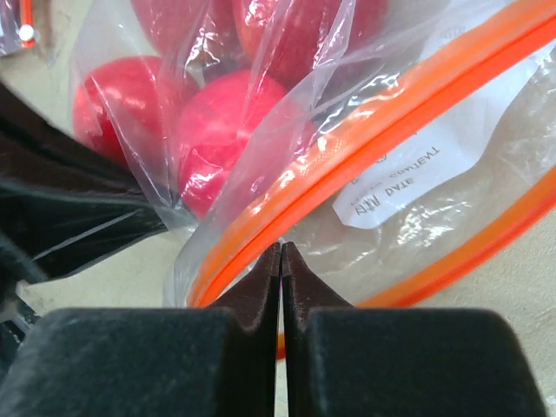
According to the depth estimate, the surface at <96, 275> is 299 mm from the camera.
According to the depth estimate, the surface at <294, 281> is 98 mm from the camera.
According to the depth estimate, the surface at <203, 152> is 163 mm from the camera.
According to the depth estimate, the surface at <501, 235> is 156 mm from the camera.
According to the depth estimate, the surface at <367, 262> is 184 mm from the camera.
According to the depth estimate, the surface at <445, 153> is 150 mm from the camera.
